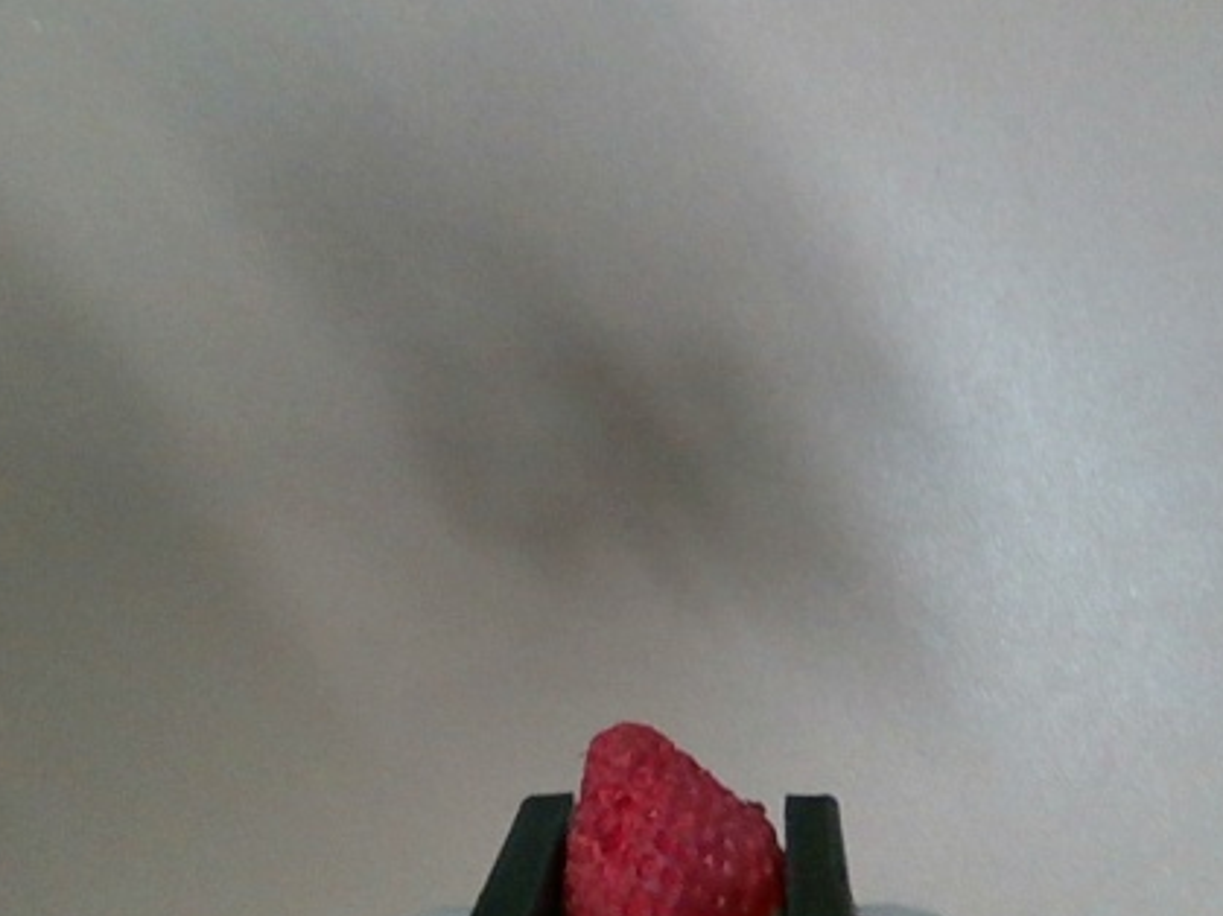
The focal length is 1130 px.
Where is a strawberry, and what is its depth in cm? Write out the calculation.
Position in the image: (672, 862)
Edge pixels: (564, 883), (783, 883)
Size in pixels = 783 - 564 = 219 px
True size ≈ 2.6 cm
Distance = focal length · true size / size in pixels = 1130 · 2.6 / 219 = 13.4 cm
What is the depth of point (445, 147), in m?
0.256
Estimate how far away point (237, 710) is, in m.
0.273
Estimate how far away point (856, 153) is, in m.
0.252
